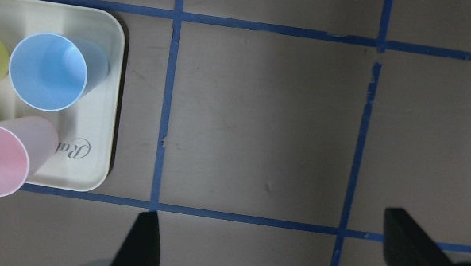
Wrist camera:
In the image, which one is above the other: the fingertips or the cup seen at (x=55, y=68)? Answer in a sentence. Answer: In the image, the cup seen at (x=55, y=68) is above the fingertips.
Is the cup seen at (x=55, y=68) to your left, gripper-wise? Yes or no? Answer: yes
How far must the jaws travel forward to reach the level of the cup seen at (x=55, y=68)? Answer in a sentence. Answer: Projected onto the approach axis, the distance from the fingertips to the cup seen at (x=55, y=68) comes to 0.262 meters.
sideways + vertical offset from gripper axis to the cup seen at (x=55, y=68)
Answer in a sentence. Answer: To line the gripper up with the cup seen at (x=55, y=68) in its own frame, it should move 0.223 meters to the left and 0.047 meters up.
